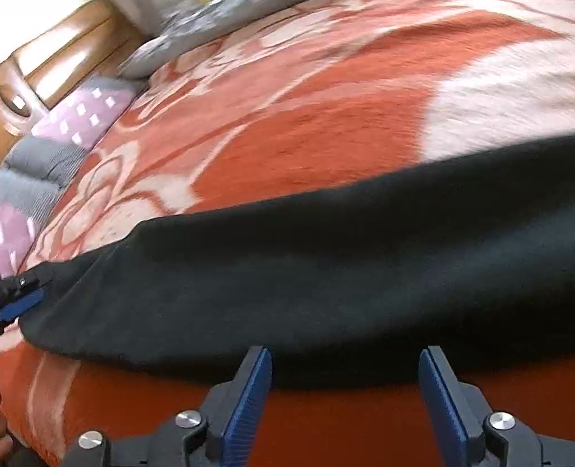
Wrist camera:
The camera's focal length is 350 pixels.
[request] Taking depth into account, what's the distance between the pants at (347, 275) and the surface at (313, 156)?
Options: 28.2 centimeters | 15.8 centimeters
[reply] 15.8 centimeters
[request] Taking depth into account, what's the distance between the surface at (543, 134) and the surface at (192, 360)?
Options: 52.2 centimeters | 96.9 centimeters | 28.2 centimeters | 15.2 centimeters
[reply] 28.2 centimeters
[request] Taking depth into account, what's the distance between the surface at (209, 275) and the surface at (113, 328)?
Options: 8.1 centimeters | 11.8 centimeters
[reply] 11.8 centimeters
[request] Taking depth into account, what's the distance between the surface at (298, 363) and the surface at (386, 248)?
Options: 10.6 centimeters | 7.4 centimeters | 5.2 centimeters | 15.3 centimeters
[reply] 7.4 centimeters
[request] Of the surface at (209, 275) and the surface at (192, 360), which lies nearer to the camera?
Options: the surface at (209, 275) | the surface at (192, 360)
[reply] the surface at (192, 360)
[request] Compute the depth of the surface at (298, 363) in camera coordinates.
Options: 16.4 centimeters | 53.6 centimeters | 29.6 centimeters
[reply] 16.4 centimeters
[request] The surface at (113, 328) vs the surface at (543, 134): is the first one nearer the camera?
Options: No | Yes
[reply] No
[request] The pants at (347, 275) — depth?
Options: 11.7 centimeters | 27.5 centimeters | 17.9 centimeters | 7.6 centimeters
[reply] 17.9 centimeters
